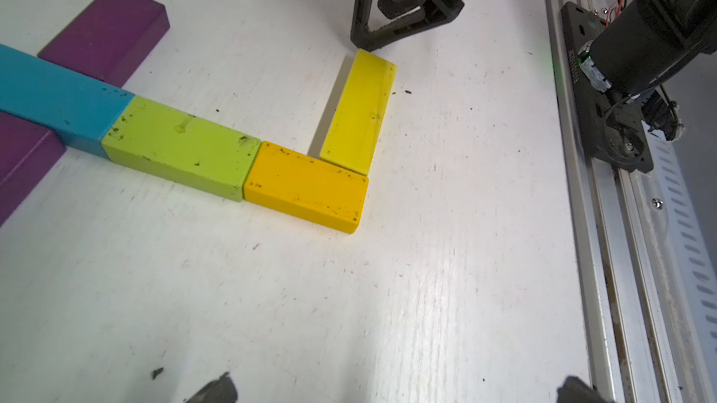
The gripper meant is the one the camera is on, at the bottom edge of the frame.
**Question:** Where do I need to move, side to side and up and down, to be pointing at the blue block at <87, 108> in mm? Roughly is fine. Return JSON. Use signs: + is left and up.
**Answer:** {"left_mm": 140, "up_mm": 58}

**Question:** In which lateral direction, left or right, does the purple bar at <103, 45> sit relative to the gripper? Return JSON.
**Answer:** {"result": "left"}

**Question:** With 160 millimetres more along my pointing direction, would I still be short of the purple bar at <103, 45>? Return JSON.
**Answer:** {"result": false}

